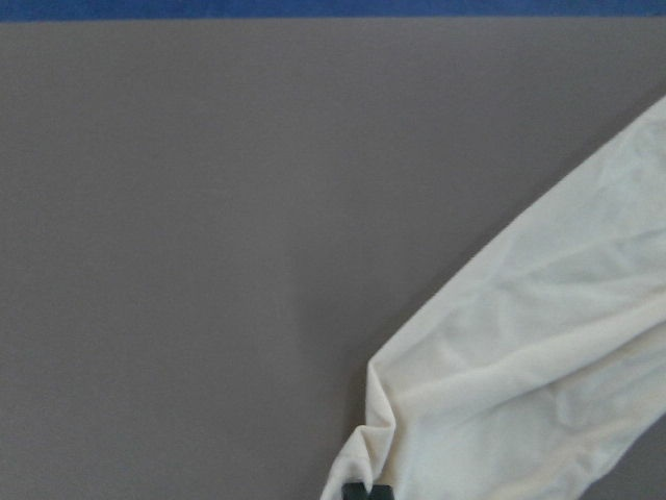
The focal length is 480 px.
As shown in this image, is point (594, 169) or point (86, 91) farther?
point (594, 169)

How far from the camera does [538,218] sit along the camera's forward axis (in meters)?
0.181

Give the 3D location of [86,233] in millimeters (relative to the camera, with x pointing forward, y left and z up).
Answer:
(150, 77, 6)

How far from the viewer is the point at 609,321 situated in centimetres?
18.6

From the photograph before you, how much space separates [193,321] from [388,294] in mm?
67

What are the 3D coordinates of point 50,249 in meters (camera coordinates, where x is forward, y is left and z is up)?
(0.148, 0.087, 0.001)

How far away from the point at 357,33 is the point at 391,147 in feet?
0.132

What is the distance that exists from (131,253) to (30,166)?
0.128 feet

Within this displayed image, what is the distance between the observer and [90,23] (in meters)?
0.148

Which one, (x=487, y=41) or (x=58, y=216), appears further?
(x=487, y=41)

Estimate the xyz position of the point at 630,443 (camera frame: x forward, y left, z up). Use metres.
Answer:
(0.190, -0.117, -0.075)

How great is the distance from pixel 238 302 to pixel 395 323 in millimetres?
56

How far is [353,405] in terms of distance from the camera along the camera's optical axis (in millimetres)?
171

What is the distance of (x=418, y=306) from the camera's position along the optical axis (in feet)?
0.573

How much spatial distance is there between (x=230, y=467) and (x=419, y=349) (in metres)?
0.076

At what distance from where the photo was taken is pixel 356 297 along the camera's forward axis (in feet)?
0.556

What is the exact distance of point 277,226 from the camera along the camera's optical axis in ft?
0.534

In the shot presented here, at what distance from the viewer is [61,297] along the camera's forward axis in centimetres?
14.9

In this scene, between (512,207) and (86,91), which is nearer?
(86,91)

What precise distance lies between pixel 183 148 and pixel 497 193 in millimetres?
112

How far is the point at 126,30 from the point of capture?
0.151 meters
